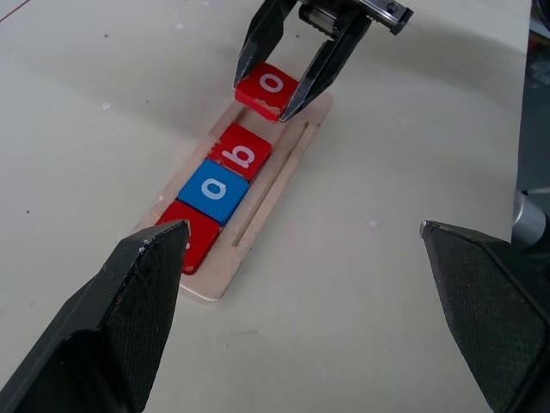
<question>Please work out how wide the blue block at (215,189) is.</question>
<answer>3.1 centimeters</answer>
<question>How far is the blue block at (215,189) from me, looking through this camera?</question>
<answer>19.4 centimeters</answer>
